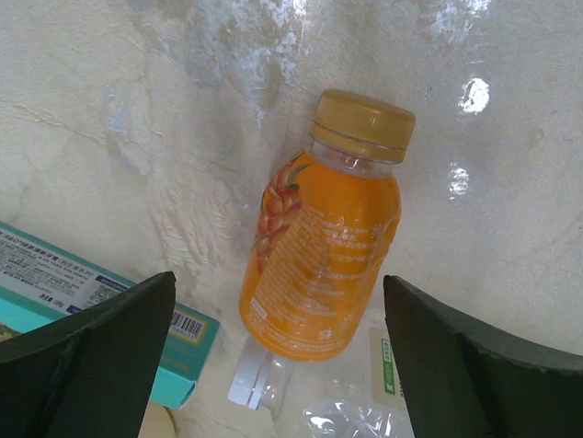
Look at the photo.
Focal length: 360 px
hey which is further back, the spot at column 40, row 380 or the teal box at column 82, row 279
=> teal box at column 82, row 279
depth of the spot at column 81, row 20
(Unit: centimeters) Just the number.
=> 16.3
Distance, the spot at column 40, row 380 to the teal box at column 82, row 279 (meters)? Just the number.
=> 0.177
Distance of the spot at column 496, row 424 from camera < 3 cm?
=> No.
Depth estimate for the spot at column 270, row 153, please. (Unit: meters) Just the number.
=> 0.182
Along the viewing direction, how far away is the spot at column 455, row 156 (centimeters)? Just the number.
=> 16.9
